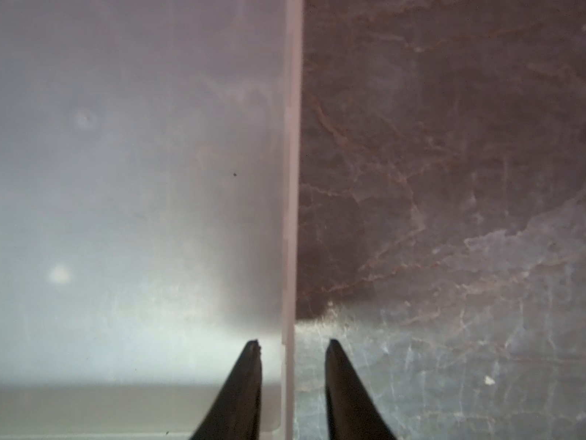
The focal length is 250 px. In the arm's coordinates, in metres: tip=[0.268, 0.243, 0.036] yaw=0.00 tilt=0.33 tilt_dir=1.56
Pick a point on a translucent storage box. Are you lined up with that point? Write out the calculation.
Translucent storage box: pixel (122, 110)
Going straight down, the gripper lands at: (291, 320)
Offset right in the image ≈ -0.070 m
Offset up in the image ≈ 0.089 m
Image right, in the arm's axes = (cos(yaw), sin(yaw)) = (cos(0.00), sin(0.00)) = (1.000, 0.000)
Image up, in the arm's axes = (-sin(yaw), cos(yaw)) = (0.000, 1.000)
Move = offset right * image right + offset up * image up = -0.070 * (1.000, 0.000) + 0.089 * (0.000, 1.000) = (-0.070, 0.089) m
Goal = tip + move = (0.268, 0.243) + (-0.070, 0.089) = (0.198, 0.332) m
Length of the move = sqrt((-0.070)^2 + 0.089^2) = 0.113 m
Lined up (within 0.02 m)? 0.113 >= 0.02, so no
